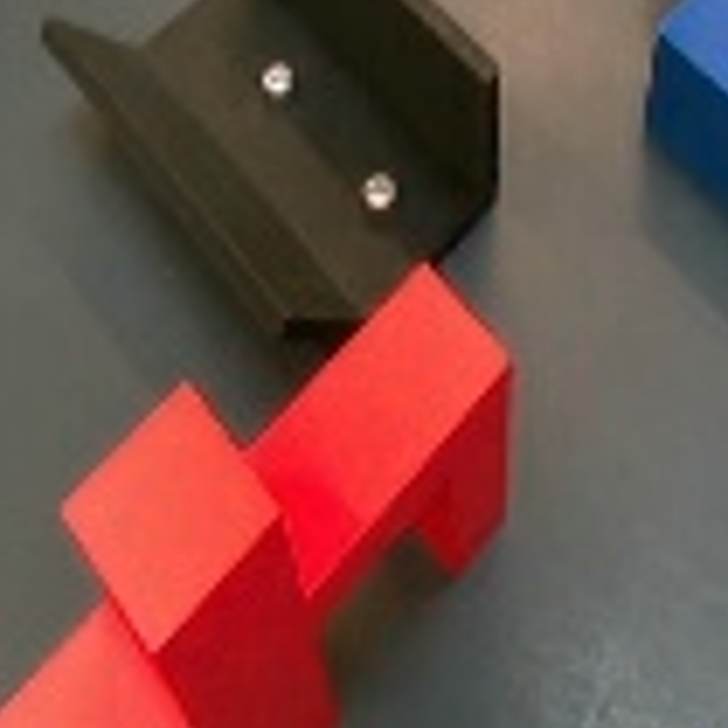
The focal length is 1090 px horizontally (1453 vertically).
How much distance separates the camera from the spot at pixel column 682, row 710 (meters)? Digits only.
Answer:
0.283
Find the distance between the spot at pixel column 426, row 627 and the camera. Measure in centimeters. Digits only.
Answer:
29.8
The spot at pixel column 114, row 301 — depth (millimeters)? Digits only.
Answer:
348
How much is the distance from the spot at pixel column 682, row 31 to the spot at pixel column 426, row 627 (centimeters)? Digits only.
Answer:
15.7
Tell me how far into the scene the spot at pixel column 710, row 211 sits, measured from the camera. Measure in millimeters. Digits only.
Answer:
342
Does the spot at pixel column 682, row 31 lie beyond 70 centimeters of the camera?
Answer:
No.
